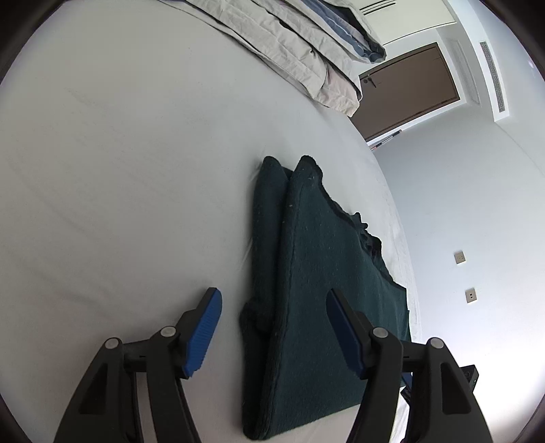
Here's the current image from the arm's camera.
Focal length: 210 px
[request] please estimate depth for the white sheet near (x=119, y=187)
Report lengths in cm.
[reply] Somewhere near 9.2 cm.
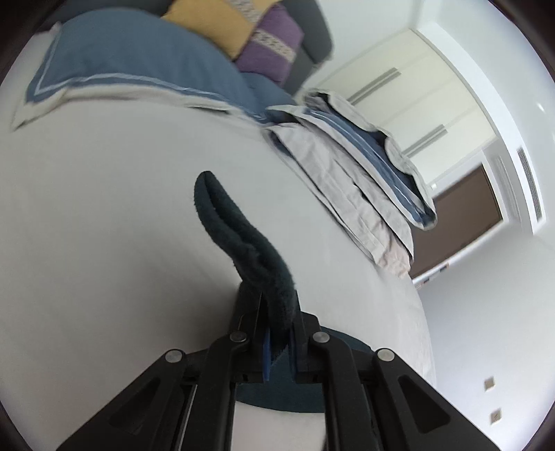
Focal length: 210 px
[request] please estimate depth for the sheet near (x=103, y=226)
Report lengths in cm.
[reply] Somewhere near 14.5 cm.
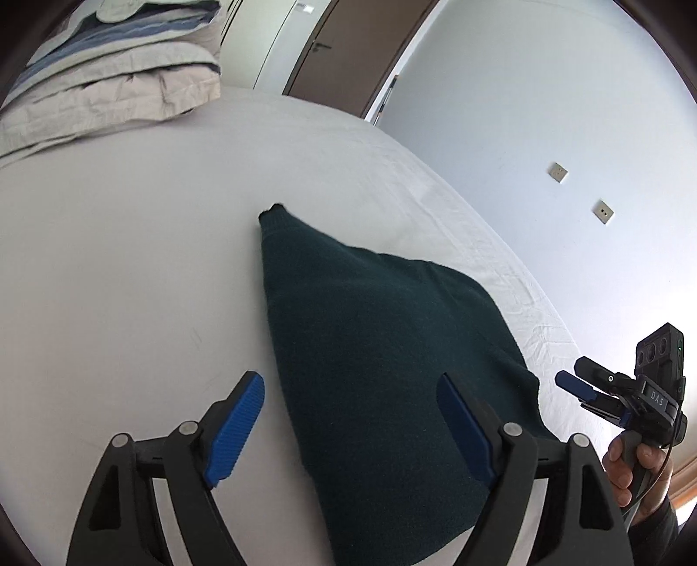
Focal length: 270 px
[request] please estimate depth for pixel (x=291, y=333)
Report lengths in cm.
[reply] Somewhere near 17.9 cm.
